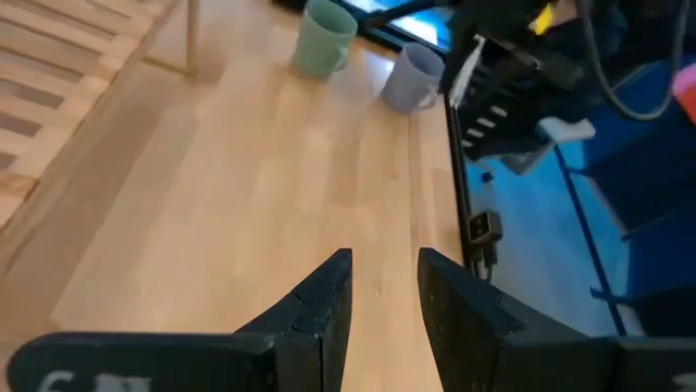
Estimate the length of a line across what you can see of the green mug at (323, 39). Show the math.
True span ≈ 8.5 cm
Endpoints: (299, 34), (349, 46)
Span in pixels = sqrt((349 - 299)^2 + (46 - 34)^2) = 51 px
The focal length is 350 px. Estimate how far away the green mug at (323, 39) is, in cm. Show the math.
Distance = focal length * true span / span in pixels = 350 * 8.5 / 51 = 58.3 cm
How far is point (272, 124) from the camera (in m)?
0.54
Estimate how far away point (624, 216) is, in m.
2.29
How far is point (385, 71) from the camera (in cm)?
74.2
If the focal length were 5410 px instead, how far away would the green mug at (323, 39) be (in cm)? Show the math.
Distance = focal length * true span / span in pixels = 5410 * 8.5 / 51 = 901.7 cm
